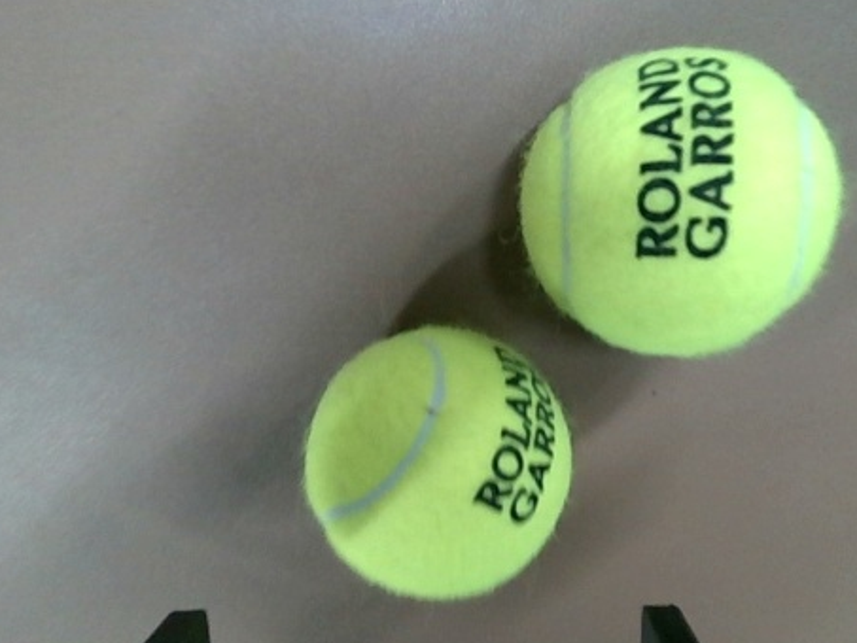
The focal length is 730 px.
- closer to camera (the aimed tennis ball seen at column 437, row 460 vs the spare tennis ball seen at column 683, row 201): the spare tennis ball
- the aimed tennis ball seen at column 437, row 460_width: 6.5 cm
- the spare tennis ball seen at column 683, row 201 breadth: 6.5 cm
